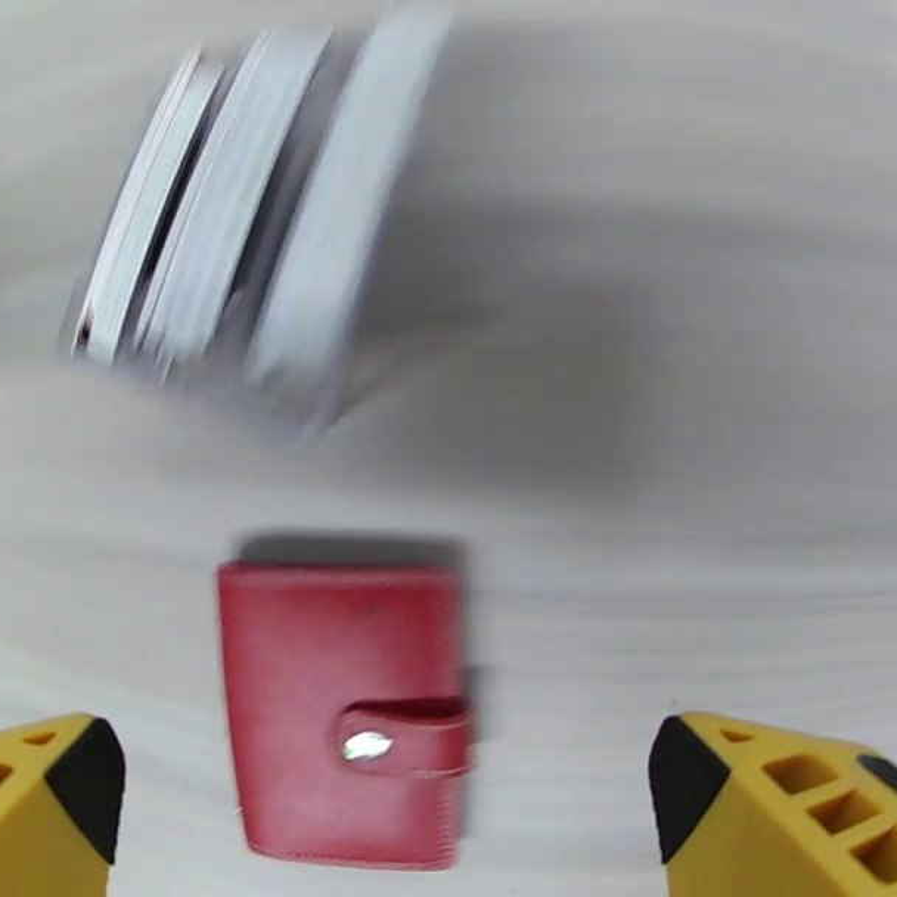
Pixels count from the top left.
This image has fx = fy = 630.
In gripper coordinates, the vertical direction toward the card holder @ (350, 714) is down.
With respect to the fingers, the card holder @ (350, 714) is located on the left.
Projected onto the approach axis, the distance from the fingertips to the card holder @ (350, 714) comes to 6 centimetres.
